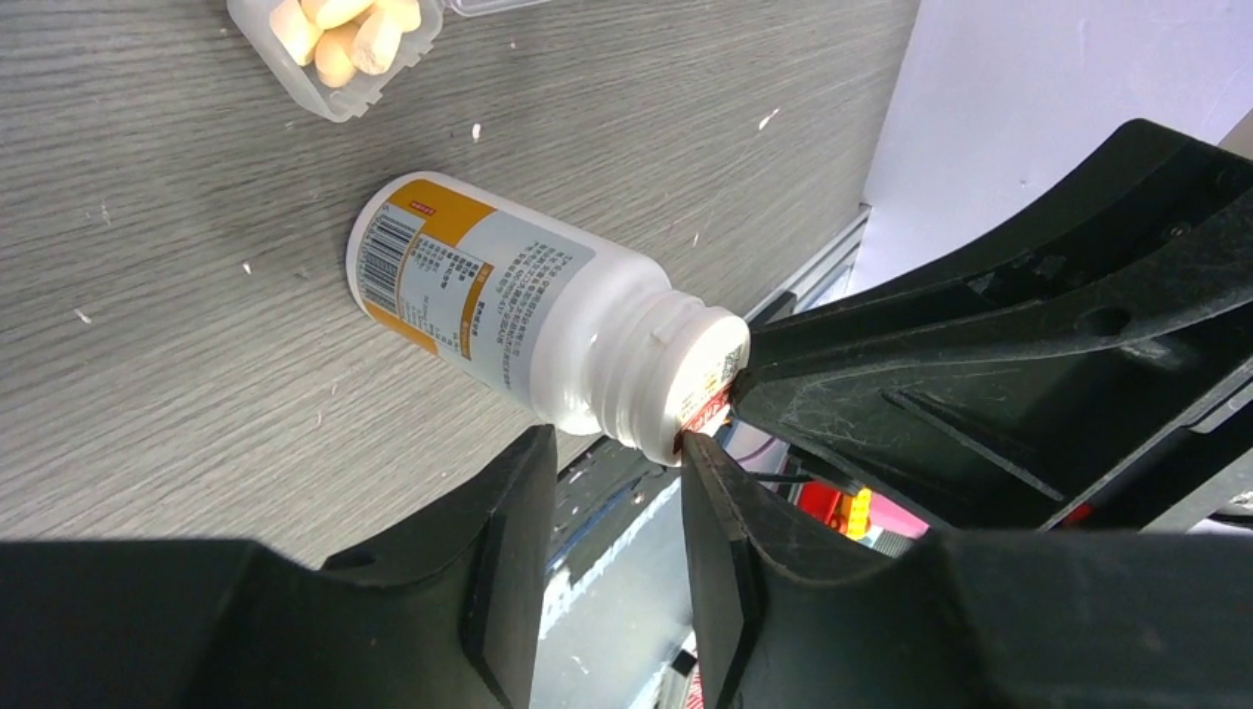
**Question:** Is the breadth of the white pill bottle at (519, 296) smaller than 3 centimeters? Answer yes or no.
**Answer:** No.

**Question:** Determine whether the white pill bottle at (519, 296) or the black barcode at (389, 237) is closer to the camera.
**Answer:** The white pill bottle, by the look of it.

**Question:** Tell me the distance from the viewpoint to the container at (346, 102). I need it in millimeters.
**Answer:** Maybe 142 millimeters.

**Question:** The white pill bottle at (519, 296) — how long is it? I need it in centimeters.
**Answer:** About 10.9 centimeters, I think.

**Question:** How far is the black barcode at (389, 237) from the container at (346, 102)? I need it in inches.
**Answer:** Around 1.4 inches, point to point.

